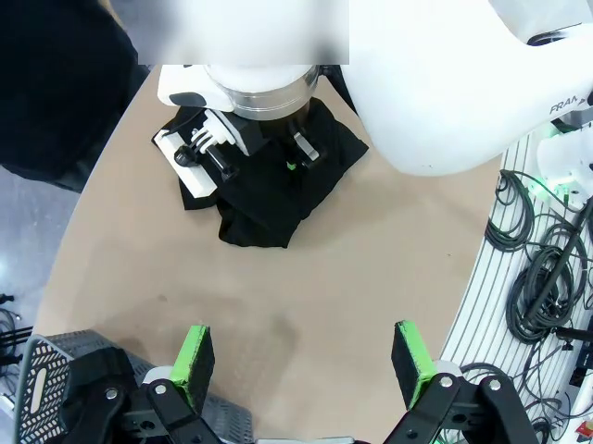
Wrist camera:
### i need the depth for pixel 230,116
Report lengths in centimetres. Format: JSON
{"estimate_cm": 25.7}

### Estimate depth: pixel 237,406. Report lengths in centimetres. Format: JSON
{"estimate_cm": 41.7}

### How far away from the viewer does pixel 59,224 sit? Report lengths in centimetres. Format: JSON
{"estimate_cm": 124.5}

